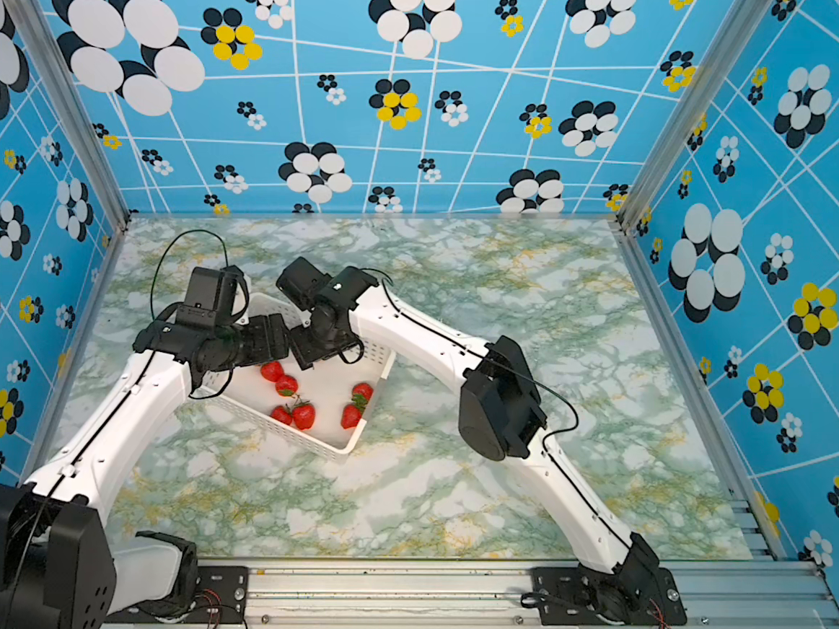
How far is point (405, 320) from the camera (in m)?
0.66
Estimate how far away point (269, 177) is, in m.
1.20
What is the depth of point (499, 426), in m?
0.60
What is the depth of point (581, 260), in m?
1.15
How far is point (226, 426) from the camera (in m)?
0.92
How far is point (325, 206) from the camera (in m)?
1.25
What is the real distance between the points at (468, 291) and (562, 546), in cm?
47.5
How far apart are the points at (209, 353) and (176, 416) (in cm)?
38.5
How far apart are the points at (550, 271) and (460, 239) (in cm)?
20.0
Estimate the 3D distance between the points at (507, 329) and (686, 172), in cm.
47.8
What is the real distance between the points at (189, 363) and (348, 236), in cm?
67.1
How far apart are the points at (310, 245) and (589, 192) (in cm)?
64.7
